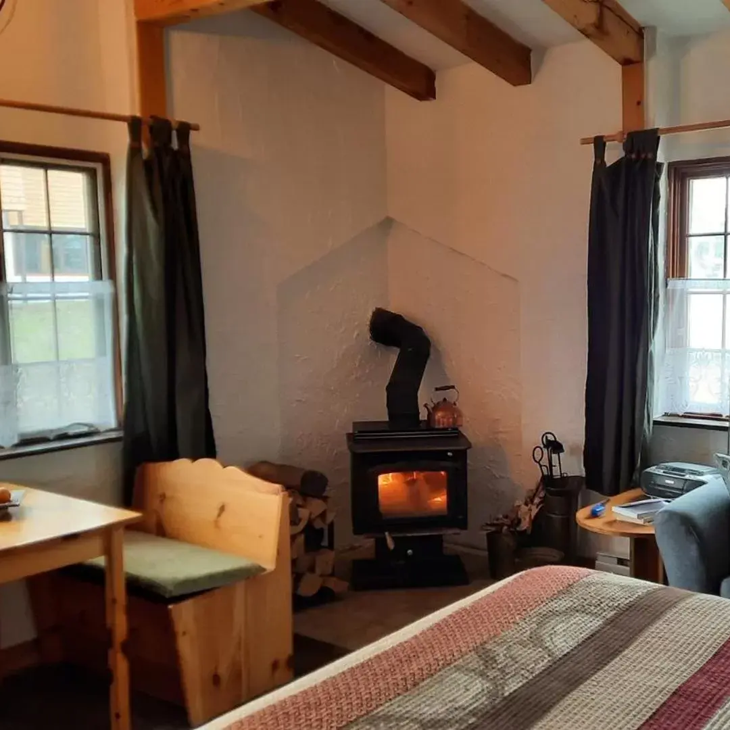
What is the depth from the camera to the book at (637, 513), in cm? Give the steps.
Edge pixels: (612, 511), (668, 501)
Physical span across the view: about 21.5 cm
Apparent span = sqrt((668 - 612)^2 + (511 - 501)^2) = 57 px
Focal length: about 870 px
Depth = focal length * physical span / apparent span = 870 * 21.5 / 57 = 328.2 cm
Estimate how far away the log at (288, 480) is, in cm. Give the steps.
Edge pixels: (245, 468), (327, 486)
Physical span across the view: about 37.3 cm
Apparent span = sqrt((327 - 245)^2 + (486 - 468)^2) = 84 px
Depth = focal length * physical span / apparent span = 870 * 37.3 / 84 = 386.3 cm
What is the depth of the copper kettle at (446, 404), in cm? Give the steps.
Edge pixels: (444, 385), (444, 429)
Physical span across the view: about 21.3 cm
Apparent span = 429 - 385 = 44 px
Depth = focal length * physical span / apparent span = 870 * 21.3 / 44 = 421.2 cm
